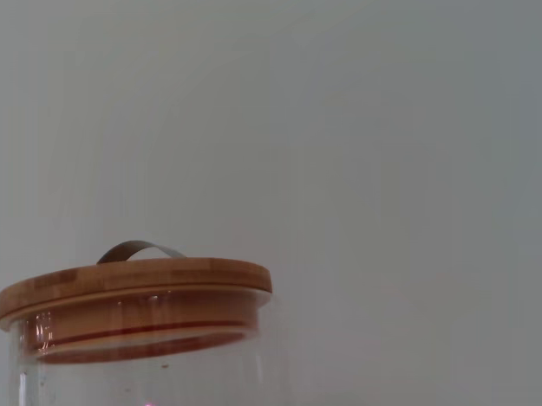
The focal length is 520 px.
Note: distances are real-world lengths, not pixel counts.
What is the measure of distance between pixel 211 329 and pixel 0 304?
9.9 centimetres

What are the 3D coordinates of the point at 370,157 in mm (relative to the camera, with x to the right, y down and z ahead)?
(75, -34, 393)

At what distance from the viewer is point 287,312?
1.282 ft

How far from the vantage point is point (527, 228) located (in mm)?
349

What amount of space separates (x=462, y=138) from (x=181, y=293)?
243mm

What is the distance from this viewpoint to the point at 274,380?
0.382 m

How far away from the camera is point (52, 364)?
24.8 centimetres

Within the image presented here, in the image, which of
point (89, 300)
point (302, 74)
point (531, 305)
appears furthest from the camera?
point (302, 74)

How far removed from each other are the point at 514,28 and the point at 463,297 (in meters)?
0.194

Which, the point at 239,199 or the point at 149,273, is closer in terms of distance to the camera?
the point at 149,273

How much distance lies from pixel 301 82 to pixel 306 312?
18.1 centimetres

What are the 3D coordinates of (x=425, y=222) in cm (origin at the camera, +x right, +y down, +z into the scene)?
(11.0, 1.4, 37.3)

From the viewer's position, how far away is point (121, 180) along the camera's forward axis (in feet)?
1.485

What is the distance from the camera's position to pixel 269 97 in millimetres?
428

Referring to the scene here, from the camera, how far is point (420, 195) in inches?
14.84

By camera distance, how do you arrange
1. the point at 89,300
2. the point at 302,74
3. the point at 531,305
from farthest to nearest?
the point at 302,74
the point at 531,305
the point at 89,300

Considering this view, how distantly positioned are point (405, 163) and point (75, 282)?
0.251 m

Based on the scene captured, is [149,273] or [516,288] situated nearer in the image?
[149,273]

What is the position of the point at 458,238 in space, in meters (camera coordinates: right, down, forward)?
(0.129, 0.025, 0.364)

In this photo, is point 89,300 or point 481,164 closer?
point 89,300

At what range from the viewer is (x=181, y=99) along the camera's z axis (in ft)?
1.476

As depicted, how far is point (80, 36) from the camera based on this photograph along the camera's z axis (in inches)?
19.31

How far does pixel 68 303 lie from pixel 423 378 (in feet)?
0.793
